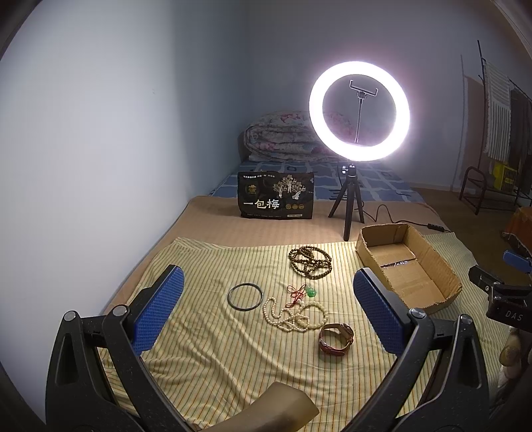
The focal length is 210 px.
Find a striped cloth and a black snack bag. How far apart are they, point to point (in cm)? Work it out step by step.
Striped cloth: pixel (213, 359), depth ≈ 25.9 cm
Black snack bag: pixel (266, 194), depth ≈ 63.2 cm
Gap in the image plane ≈ 30.3 cm
Depth gap = 63.2 − 25.9 = 37.3 cm
Total distance = √(gap in the image plane² + depth gap²) = √(30.3² + 37.3²) = 48.1 cm
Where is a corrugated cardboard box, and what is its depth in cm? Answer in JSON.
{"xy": [398, 254], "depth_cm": 44.3}
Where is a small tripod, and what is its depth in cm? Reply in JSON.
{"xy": [351, 185], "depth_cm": 52.7}
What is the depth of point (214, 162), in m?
0.945
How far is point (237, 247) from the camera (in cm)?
51.9
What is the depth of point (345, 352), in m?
0.258
